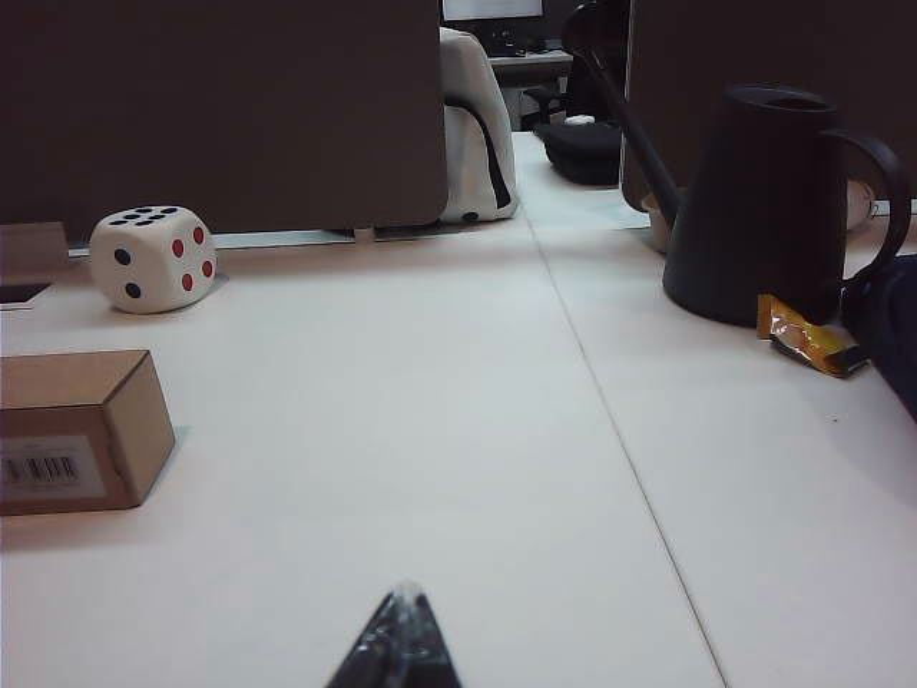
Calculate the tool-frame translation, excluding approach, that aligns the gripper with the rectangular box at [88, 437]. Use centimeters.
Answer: Shift 19.3 centimetres left and 13.9 centimetres down.
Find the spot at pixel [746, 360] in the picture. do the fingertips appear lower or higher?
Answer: In the picture, the fingertips appear lower than the spot at pixel [746, 360].
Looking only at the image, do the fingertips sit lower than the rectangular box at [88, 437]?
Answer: Yes.
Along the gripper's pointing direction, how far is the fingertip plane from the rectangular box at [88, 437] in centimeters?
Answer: 19.9 centimetres ahead.
